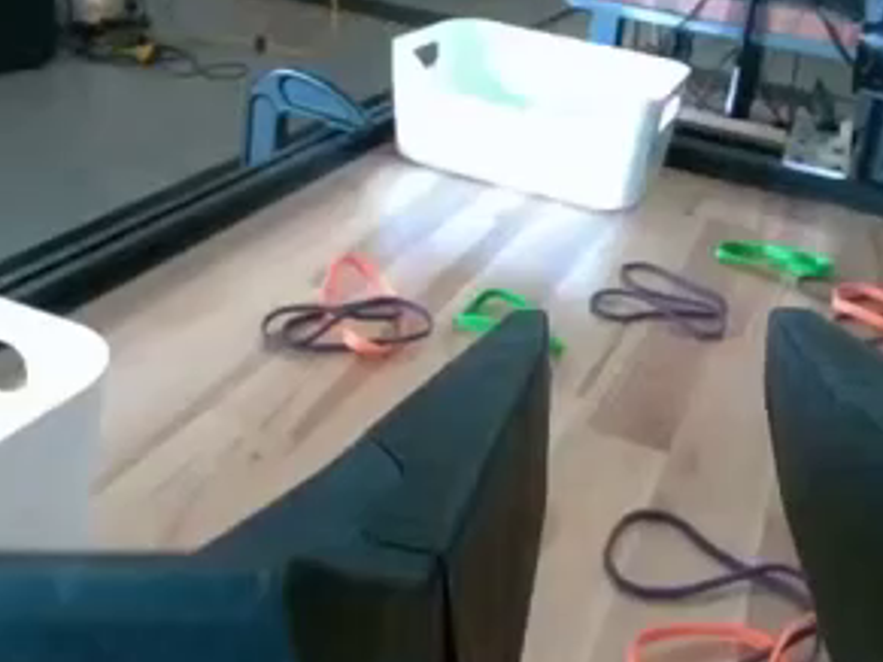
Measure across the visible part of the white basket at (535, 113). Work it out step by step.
Physical size ~ 18.9 cm
Opposite edges: (395, 83), (665, 142)
Apparent size = sqrt((665 - 395)**2 + (142 - 83)**2) = 276 px
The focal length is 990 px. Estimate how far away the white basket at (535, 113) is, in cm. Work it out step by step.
Distance from the camera = focal length * physical size / apparent size = 990 * 18.9 / 276 = 67.8 cm
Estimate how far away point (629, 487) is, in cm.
38.9
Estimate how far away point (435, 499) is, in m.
0.064
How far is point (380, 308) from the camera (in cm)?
49.1
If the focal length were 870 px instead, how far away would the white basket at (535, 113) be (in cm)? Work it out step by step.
Distance from the camera = focal length * physical size / apparent size = 870 * 18.9 / 276 = 59.6 cm
